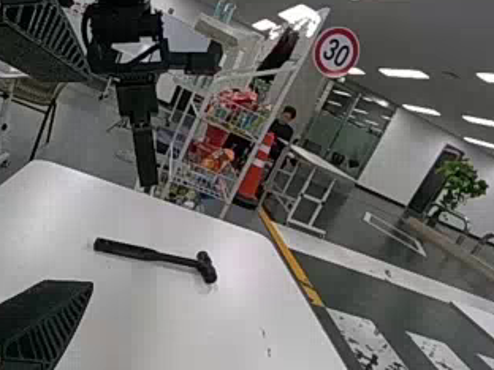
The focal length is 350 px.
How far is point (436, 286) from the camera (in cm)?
378.6
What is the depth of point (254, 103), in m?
1.311
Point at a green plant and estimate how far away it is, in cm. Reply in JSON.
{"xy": [466, 187], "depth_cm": 592.0}
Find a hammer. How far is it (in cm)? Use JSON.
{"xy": [108, 247], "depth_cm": 53.5}
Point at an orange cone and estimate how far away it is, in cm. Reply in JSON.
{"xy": [247, 200], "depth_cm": 363.4}
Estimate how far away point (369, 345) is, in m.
2.043
